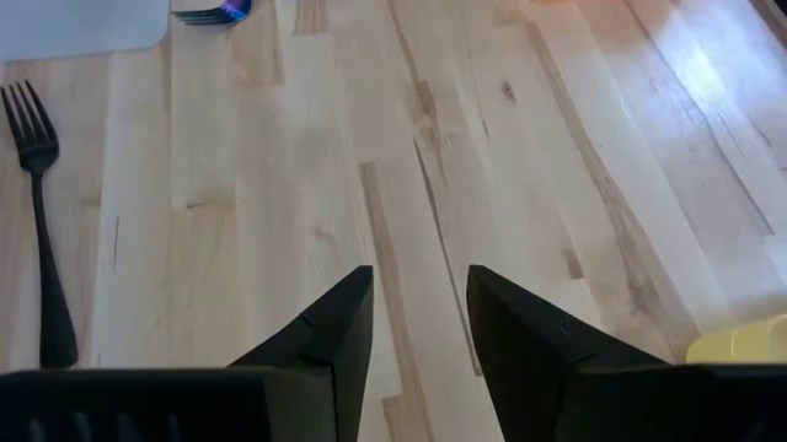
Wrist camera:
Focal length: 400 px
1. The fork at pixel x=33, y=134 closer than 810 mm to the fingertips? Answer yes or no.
Yes
